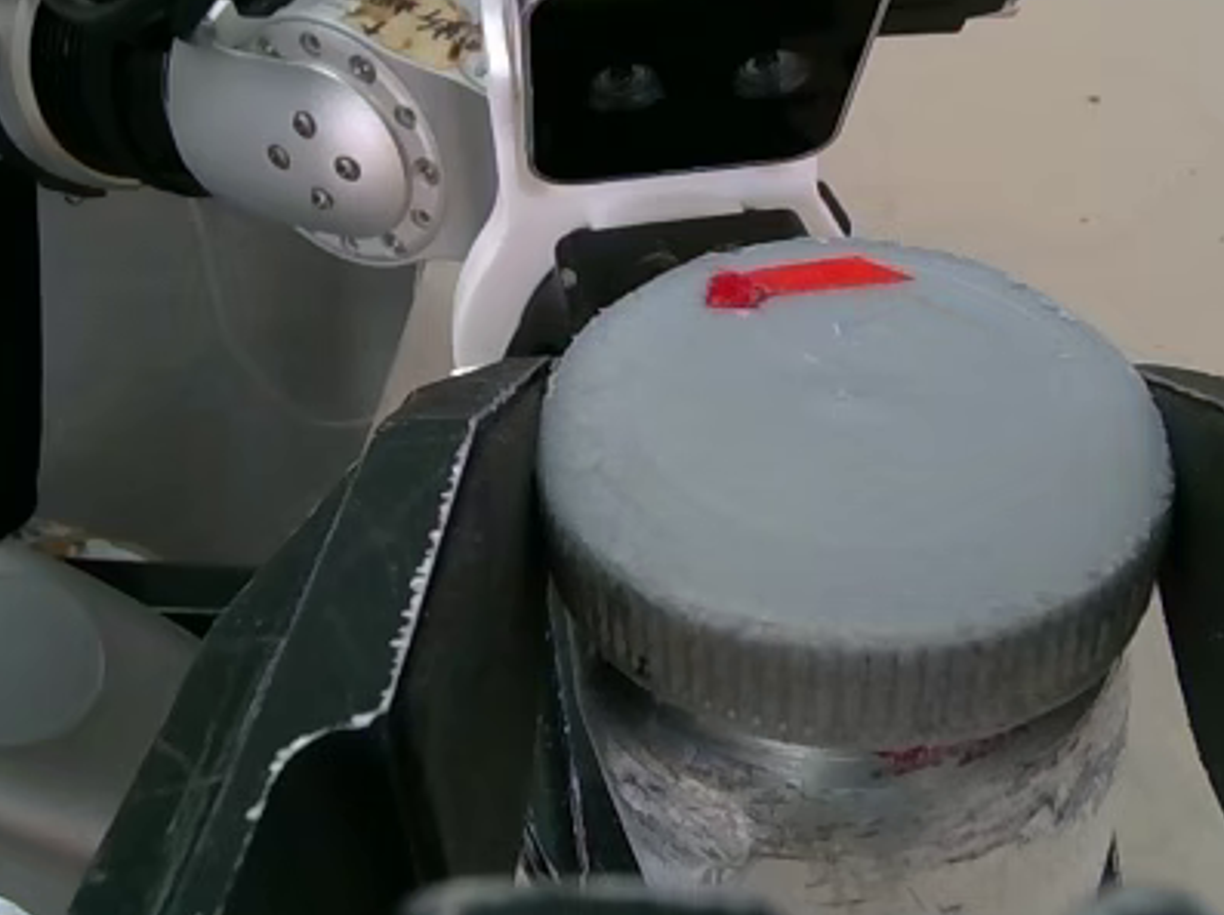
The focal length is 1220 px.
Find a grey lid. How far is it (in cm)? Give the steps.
Position in the image: (861, 519)
Opposite edges: (544, 494), (1170, 494)
Size in the image = 1170 − 544 = 626 px
Physical size ≈ 4.4 cm
Depth = focal length × physical size / size in the image = 1220 × 4.4 / 626 = 8.6 cm
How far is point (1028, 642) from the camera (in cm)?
7.5
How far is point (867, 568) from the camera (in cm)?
7.8
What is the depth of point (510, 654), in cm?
7.9
